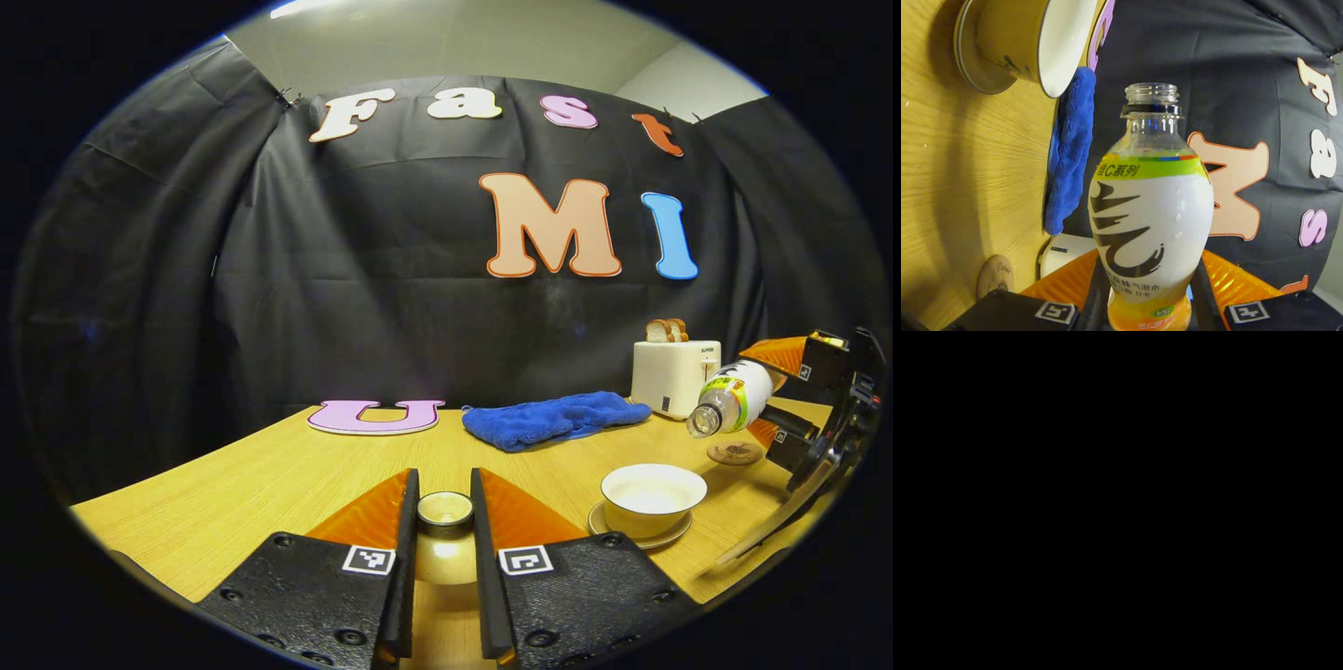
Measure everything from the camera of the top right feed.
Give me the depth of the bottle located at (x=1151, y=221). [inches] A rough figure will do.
The camera is 3 inches from the bottle located at (x=1151, y=221).

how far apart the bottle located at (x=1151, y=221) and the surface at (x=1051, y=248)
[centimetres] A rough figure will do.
Roughly 41 centimetres.

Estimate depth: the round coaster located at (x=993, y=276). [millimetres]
The round coaster located at (x=993, y=276) sits about 175 millimetres away.

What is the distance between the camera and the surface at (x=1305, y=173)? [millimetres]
That's 752 millimetres.

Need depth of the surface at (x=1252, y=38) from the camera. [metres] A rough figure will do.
Roughly 0.74 metres from the viewpoint.

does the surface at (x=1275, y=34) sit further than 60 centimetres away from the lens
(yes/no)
Yes

